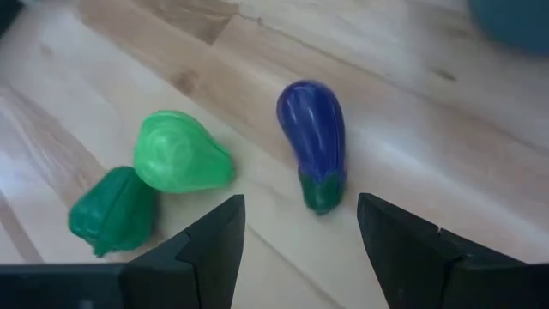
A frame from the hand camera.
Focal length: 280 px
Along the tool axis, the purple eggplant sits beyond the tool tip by 4.0 cm.
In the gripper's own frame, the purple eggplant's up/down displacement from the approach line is 1.3 cm up.
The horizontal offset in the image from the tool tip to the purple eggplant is 0.9 cm to the right.
